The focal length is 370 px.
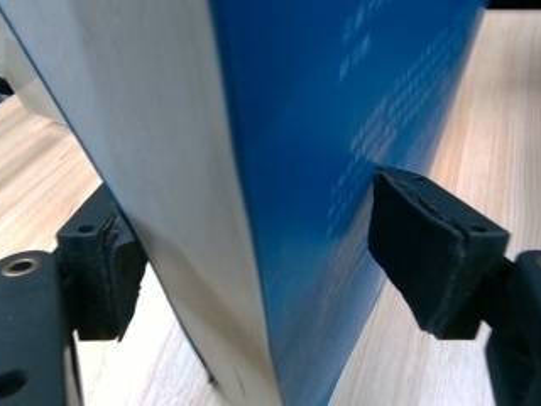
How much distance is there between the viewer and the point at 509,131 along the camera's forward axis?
0.992ft

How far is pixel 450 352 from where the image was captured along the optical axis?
190 millimetres

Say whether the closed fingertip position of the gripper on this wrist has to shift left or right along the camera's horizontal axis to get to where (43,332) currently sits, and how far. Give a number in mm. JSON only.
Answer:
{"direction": "left", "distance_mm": 35}

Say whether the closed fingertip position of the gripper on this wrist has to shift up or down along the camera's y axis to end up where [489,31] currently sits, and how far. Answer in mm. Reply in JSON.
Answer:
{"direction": "up", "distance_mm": 190}

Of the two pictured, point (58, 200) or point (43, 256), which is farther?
point (58, 200)

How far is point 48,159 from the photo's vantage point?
1.111ft

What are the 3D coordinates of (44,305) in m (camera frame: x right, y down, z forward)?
(-0.038, 0.017, 0.059)

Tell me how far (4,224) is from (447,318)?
0.328m

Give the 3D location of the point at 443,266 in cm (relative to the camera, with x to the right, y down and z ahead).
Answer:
(3.3, 1.2, 7.3)

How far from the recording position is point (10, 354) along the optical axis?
0.050m

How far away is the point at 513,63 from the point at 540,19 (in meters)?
0.105

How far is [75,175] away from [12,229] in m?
0.069

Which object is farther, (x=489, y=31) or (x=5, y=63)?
(x=489, y=31)

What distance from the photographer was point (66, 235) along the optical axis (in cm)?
7.1

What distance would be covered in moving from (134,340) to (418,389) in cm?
15.1

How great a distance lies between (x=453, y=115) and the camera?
32.3 centimetres

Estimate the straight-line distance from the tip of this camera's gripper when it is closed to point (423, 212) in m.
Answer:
0.045

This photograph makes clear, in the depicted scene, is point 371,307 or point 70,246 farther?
point 371,307

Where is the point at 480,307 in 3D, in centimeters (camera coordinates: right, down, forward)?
(4.1, 2.0, 7.5)

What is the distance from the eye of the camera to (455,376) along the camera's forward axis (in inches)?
7.20

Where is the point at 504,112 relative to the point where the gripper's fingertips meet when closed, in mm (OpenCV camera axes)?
(193, -77, 208)

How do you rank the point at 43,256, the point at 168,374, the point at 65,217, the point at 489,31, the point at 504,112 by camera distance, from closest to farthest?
1. the point at 43,256
2. the point at 168,374
3. the point at 65,217
4. the point at 504,112
5. the point at 489,31

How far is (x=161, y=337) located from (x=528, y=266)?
0.615 feet

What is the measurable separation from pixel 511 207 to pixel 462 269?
21.6cm

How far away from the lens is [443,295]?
2.89 inches

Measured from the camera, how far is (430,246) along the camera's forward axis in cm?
7.7

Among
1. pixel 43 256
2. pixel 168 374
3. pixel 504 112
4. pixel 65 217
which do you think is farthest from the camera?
pixel 504 112
